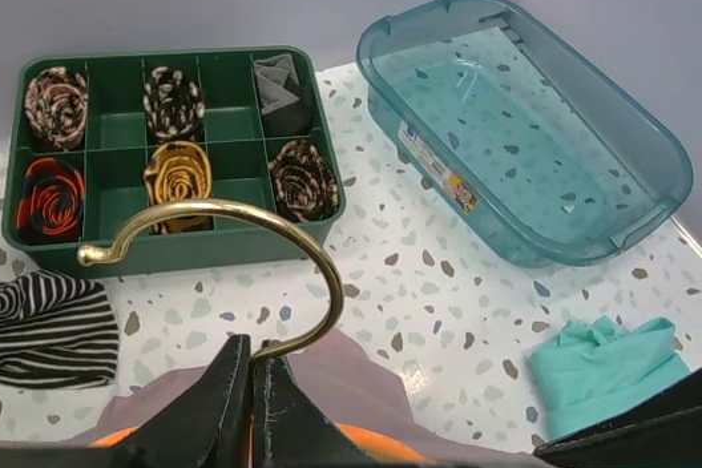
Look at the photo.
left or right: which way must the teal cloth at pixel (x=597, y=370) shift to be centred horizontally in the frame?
left
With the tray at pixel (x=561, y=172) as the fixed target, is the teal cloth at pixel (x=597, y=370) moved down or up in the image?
up
